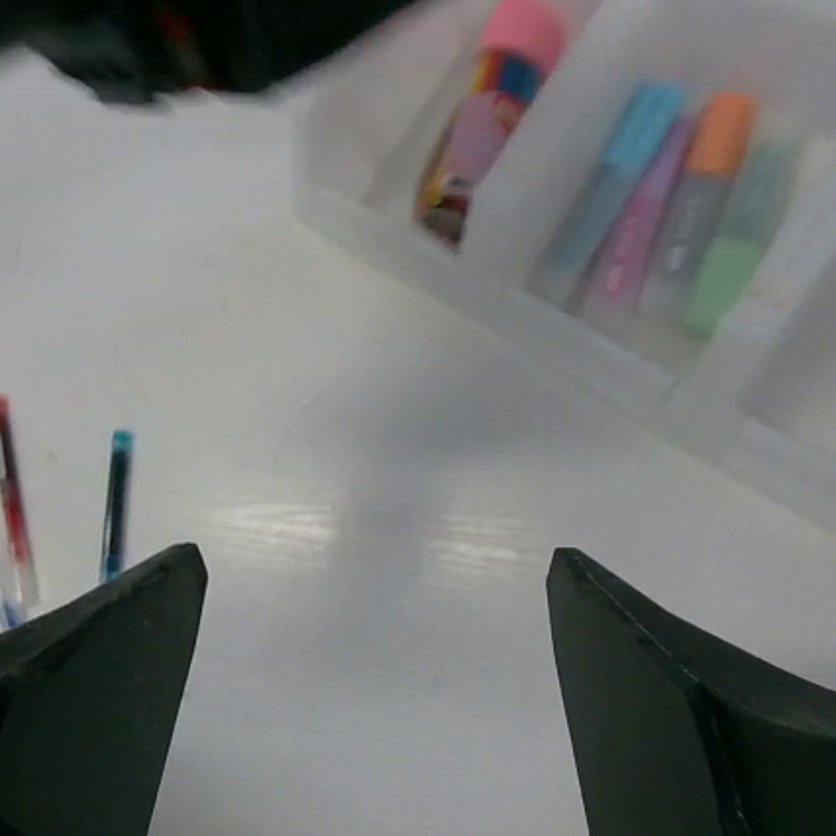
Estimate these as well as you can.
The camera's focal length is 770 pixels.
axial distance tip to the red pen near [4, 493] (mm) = 217
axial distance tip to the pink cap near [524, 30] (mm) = 334
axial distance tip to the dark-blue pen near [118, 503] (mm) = 196
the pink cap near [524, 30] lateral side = right
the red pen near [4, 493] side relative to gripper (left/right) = left
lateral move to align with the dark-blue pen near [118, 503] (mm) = 165 to the left
